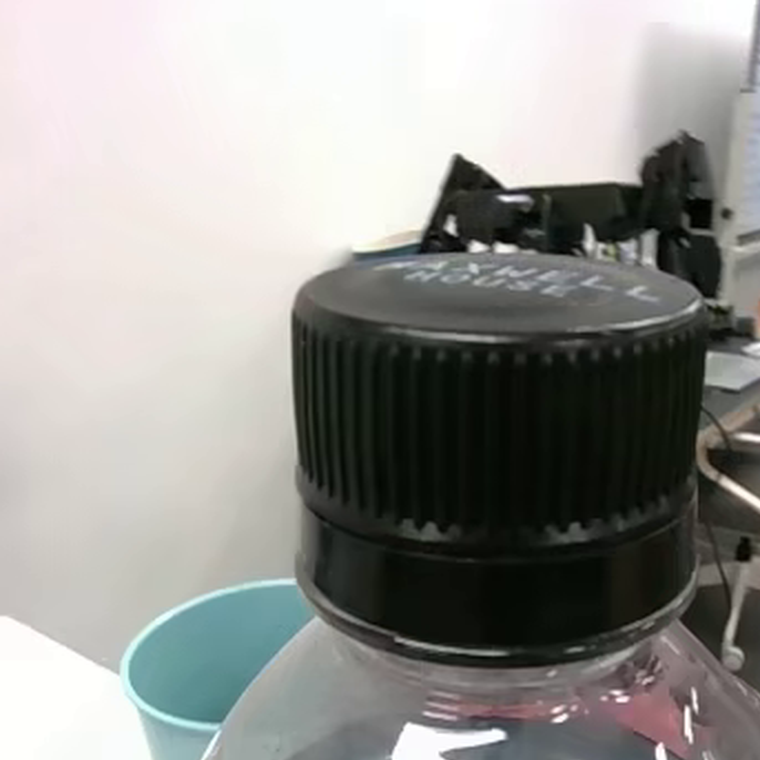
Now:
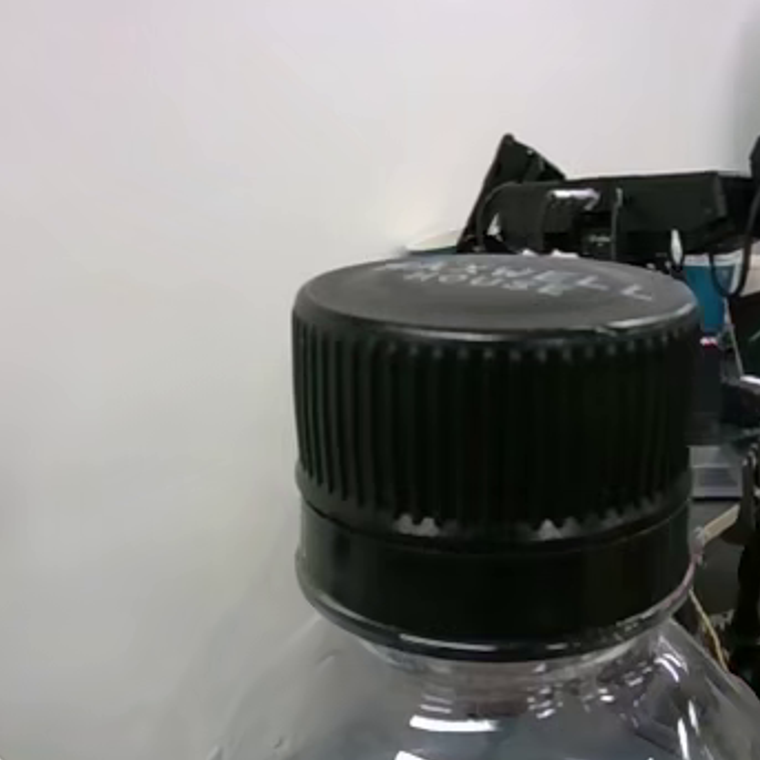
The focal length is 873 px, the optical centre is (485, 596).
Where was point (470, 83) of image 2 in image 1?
[404, 102]
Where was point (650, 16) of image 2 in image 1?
[560, 42]
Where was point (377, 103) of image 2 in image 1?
[324, 121]
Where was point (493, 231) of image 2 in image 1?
[450, 230]
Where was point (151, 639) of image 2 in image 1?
[135, 604]
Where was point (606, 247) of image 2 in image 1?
[539, 238]
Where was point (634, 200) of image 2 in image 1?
[558, 204]
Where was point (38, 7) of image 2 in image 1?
[34, 40]
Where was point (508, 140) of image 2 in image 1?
[458, 158]
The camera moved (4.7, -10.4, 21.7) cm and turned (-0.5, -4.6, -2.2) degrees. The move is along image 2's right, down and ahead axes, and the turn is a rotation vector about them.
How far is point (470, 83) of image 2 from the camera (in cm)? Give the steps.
In image 1: (404, 102)
Lens distortion: too large to triangulate
Estimated depth ≈ 180.2 cm
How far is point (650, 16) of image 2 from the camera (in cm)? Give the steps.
In image 1: (560, 42)
Lens distortion: too large to triangulate
Estimated depth ≈ 218.3 cm
